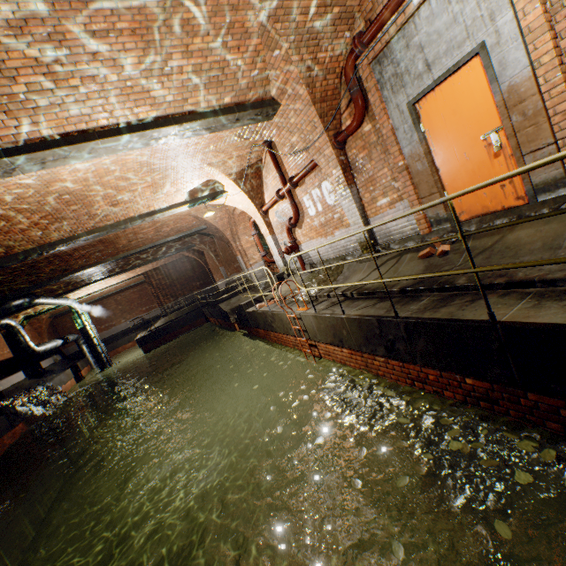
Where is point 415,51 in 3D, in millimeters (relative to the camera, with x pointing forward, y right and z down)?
(4352, 2033, -3556)

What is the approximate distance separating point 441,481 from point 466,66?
6332 mm

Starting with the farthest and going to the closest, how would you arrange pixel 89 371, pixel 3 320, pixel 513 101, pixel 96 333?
pixel 89 371 → pixel 96 333 → pixel 3 320 → pixel 513 101

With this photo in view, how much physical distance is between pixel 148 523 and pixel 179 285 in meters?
16.4

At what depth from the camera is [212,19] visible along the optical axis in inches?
152

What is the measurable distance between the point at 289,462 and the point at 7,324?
15732mm

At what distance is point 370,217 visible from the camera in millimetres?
6629

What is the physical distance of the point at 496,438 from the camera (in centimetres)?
337

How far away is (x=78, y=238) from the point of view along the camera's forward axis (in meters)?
8.55

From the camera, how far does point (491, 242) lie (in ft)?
14.0

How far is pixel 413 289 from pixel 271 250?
7.90 meters

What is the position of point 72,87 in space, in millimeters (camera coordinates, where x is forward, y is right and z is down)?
(3807, -2837, -2623)

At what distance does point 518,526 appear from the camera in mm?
3662

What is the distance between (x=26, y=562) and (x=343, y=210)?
1475 cm

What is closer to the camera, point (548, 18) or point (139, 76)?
point (548, 18)

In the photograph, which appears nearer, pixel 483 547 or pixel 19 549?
pixel 483 547

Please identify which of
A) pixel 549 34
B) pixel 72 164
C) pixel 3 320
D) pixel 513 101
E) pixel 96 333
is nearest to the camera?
pixel 549 34

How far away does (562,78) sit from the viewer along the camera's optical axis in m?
3.17

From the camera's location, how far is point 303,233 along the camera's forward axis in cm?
941

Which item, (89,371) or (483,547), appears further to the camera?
(89,371)

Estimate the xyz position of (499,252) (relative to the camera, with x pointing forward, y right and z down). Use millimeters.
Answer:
(4004, 3059, -432)

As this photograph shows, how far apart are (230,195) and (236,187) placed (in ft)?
2.81

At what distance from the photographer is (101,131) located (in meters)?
4.58
